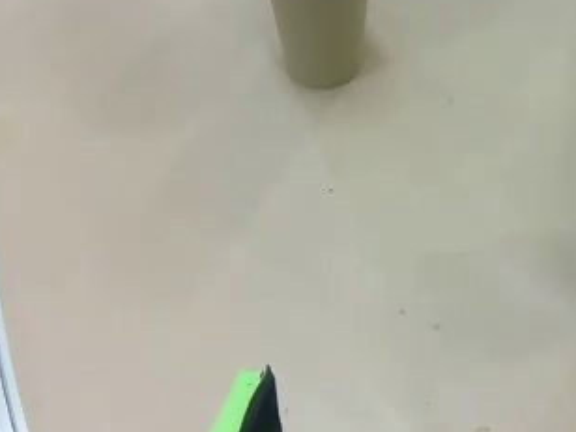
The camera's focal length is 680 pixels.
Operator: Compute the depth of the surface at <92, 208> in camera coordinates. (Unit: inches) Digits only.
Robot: 20.5
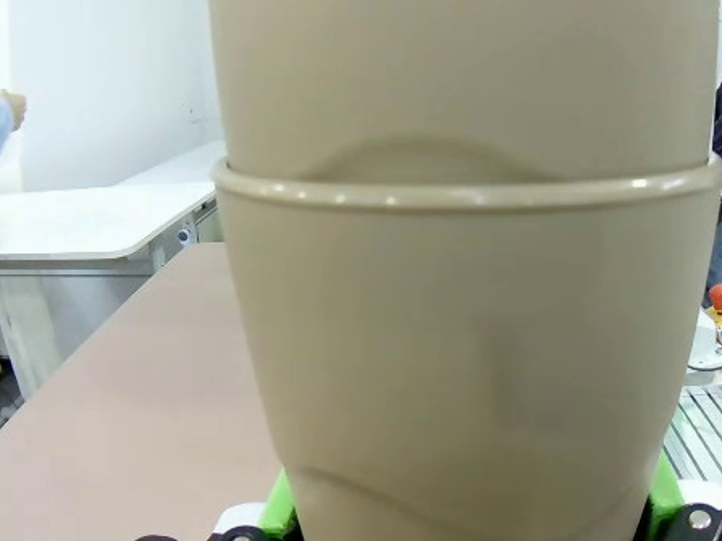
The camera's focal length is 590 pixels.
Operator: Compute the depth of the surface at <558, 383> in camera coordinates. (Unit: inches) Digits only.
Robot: 2.6
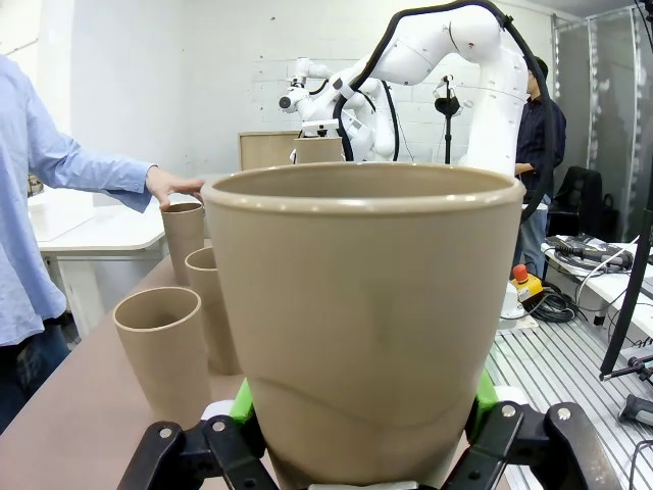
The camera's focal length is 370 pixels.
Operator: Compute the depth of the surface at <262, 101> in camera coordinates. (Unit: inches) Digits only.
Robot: 123.7
